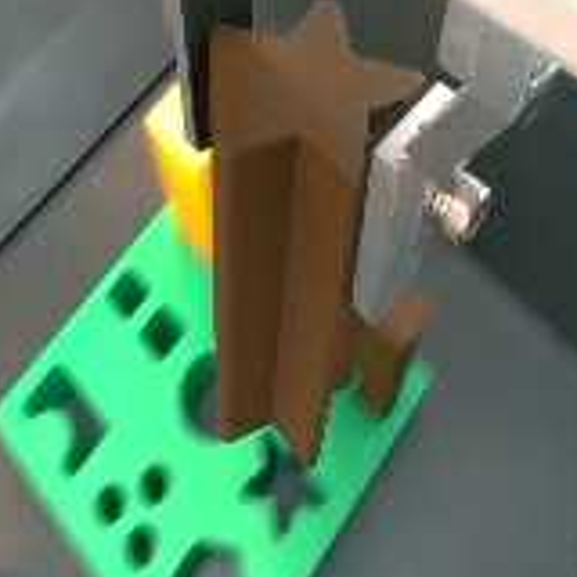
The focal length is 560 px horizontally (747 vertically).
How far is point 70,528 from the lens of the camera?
37.4 cm

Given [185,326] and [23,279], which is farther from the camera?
[23,279]

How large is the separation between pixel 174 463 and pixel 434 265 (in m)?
0.255

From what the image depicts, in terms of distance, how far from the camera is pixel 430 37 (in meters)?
0.426

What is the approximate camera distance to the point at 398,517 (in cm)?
42.1

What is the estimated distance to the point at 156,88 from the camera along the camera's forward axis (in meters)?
0.567

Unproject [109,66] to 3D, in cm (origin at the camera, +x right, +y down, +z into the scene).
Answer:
(-17.4, -16.2, 54.3)

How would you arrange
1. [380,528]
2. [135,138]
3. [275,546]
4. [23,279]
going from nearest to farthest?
[275,546] < [380,528] < [23,279] < [135,138]

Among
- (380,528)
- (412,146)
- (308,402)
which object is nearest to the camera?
(412,146)

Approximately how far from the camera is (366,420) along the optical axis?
396 mm

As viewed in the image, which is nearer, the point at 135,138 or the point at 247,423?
the point at 247,423

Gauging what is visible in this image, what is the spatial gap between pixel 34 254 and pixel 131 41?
0.183 metres

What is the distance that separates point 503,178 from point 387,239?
351 mm

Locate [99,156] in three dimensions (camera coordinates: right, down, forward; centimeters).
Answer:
(-18.4, -9.6, 54.0)

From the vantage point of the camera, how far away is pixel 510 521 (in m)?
0.419

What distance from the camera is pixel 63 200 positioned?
524mm

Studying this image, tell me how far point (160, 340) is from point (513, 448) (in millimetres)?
284

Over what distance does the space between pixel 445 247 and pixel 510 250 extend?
0.058 metres

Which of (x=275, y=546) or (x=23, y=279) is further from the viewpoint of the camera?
(x=23, y=279)

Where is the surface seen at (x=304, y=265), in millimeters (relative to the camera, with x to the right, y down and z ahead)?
(4, -4, 144)

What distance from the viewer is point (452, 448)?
43.8 centimetres

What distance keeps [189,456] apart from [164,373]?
0.169 feet

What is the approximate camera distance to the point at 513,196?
435 millimetres
